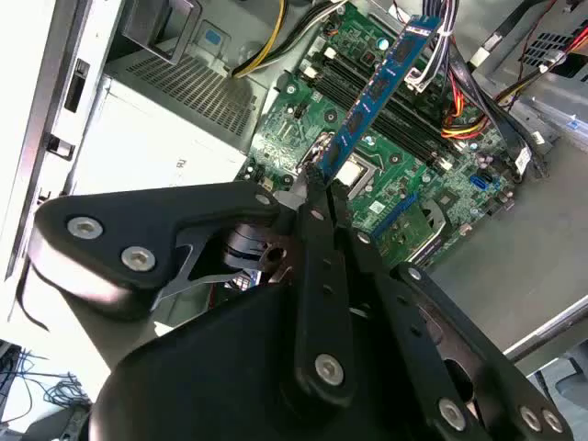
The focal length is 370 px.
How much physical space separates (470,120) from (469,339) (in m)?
0.244

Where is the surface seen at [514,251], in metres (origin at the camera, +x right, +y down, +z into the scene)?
(0.202, 0.030, 0.329)

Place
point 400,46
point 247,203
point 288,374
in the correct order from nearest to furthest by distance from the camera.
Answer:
point 288,374 → point 247,203 → point 400,46

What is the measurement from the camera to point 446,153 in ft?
1.084

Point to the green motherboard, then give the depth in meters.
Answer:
(404, 175), 0.355 meters

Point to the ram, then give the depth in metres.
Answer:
(377, 91), 0.157 metres

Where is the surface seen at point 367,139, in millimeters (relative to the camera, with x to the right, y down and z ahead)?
(67, -72, 329)

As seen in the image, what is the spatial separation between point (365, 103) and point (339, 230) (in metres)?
0.065

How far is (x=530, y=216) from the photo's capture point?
33.0 centimetres

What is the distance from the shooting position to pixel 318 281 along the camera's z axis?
3.36 inches

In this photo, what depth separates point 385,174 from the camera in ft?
1.165

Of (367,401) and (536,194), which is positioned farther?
(536,194)

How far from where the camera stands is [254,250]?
0.110 metres

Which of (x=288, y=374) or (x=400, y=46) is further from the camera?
(x=400, y=46)

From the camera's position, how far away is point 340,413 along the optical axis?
0.214 ft

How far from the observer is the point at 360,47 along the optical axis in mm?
294

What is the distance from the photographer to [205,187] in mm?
106

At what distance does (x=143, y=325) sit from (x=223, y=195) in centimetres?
4.5

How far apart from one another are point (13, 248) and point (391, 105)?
296 mm
